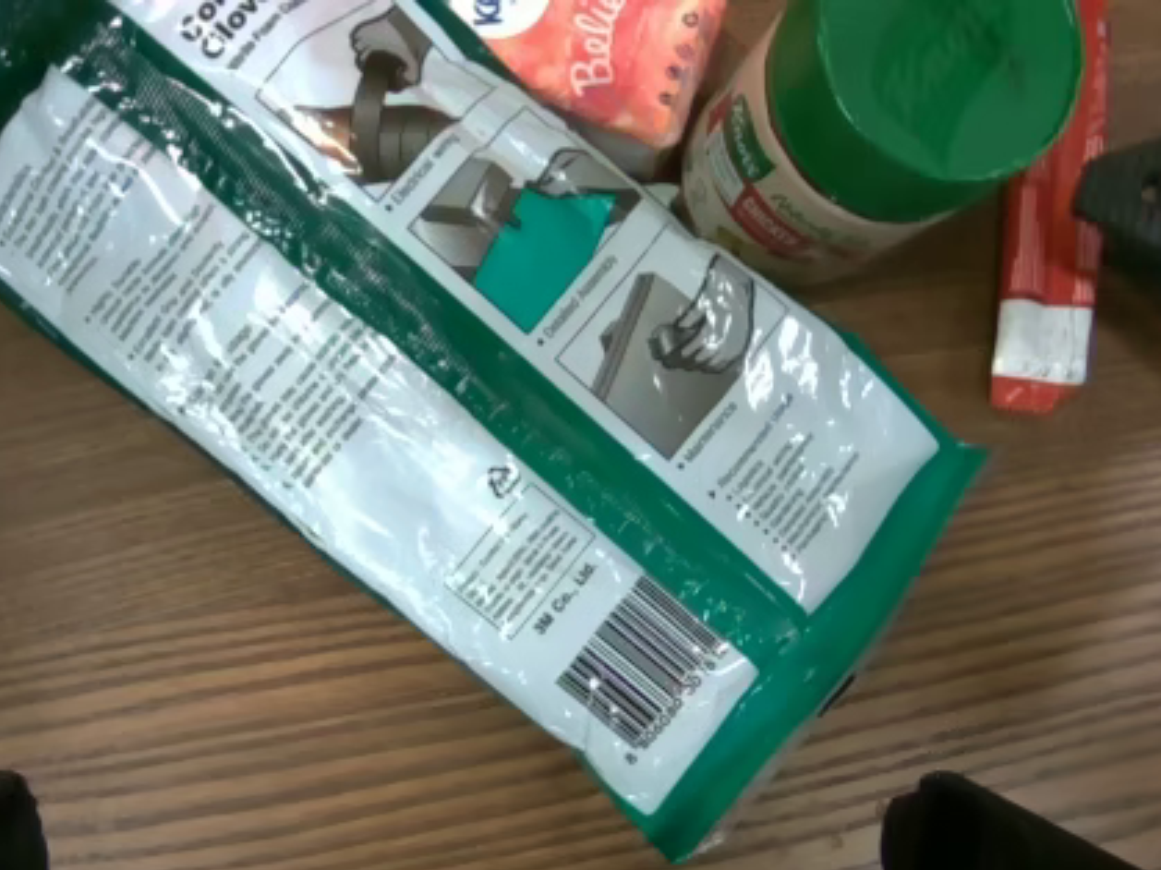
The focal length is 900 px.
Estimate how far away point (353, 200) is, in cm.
21.3
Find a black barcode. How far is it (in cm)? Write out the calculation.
Position in the image: (638, 666)
Endpoints: (598, 719), (685, 611)
Apparent size = sqrt((685 - 598)^2 + (719 - 611)^2) = 139 px
Real size ≈ 3.6 cm
Depth = focal length * real size / apparent size = 900 * 3.6 / 139 = 23.3 cm
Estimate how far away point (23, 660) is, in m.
0.24
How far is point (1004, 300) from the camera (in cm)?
27.9
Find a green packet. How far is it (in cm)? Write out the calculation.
Position in the image: (616, 469)
Endpoints: (261, 498), (569, 130)
Apparent size = sqrt((569 - 261)^2 + (498 - 130)^2) = 480 px
Real size ≈ 12.0 cm
Depth = focal length * real size / apparent size = 900 * 12.0 / 480 = 22.5 cm
